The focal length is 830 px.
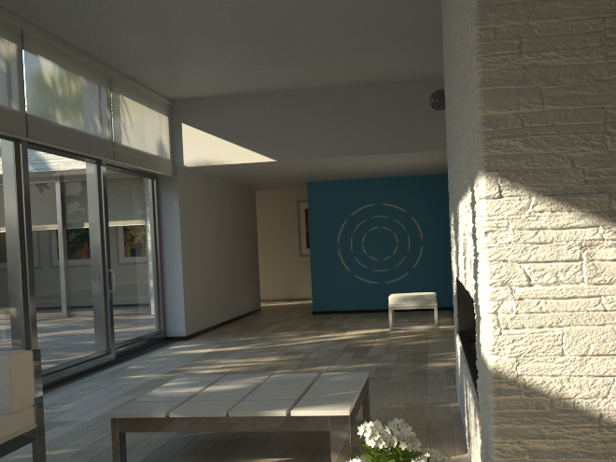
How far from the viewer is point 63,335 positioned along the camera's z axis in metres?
7.45

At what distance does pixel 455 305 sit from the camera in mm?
5562

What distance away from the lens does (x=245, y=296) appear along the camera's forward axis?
1389 centimetres

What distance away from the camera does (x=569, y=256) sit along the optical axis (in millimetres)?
2323

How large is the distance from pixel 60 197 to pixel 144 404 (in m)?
3.73

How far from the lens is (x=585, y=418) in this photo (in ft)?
7.58

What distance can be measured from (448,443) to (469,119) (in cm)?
225

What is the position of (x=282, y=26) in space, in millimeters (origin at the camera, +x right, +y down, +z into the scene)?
(-227, -1789, 7341)

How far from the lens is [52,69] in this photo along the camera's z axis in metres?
7.22

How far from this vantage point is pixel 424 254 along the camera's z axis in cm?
1343

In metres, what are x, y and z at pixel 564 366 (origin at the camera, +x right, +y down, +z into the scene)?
(0.72, 0.38, 2.32)

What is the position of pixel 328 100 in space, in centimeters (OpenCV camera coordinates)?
(24, -160, 1023)

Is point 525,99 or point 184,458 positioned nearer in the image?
point 525,99

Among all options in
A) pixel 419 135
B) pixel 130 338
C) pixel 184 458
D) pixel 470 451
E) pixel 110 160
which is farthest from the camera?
pixel 419 135

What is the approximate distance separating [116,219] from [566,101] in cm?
739

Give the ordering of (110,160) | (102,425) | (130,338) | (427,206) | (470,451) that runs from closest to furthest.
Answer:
1. (470,451)
2. (102,425)
3. (110,160)
4. (130,338)
5. (427,206)

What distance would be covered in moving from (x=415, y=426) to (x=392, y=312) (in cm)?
616

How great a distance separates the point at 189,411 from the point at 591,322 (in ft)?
7.76

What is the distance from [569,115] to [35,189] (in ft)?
18.6

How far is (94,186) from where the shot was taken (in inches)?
330

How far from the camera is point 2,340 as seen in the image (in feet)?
20.4

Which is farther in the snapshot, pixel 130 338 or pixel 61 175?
pixel 130 338

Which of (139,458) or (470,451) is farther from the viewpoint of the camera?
(139,458)
